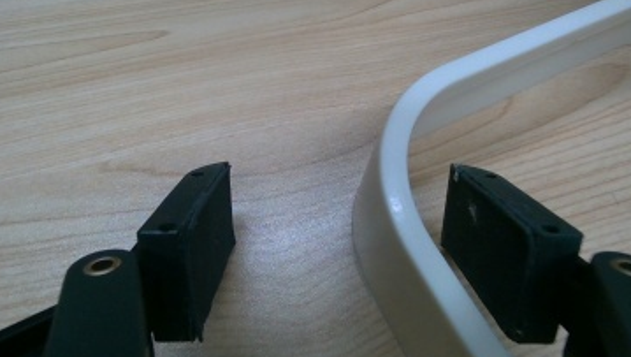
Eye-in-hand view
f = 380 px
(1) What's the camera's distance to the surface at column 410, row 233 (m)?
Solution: 0.075 m.
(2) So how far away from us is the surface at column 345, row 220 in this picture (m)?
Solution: 0.111 m.
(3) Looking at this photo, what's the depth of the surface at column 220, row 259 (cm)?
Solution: 8.2 cm.
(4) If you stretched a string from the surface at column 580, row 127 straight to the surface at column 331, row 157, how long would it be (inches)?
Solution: 3.4 in.
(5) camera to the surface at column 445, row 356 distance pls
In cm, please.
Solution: 6.6 cm.
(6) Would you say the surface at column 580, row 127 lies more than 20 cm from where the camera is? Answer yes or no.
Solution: No.
